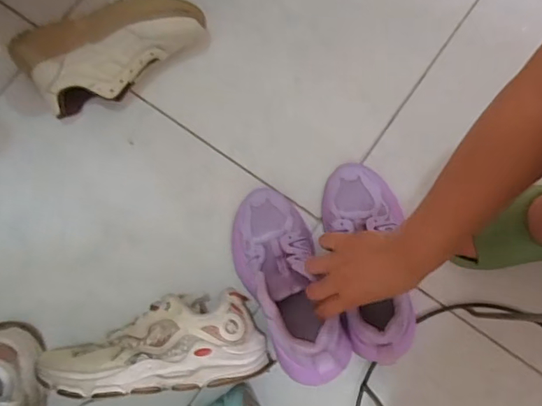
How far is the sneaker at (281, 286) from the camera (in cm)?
58.1
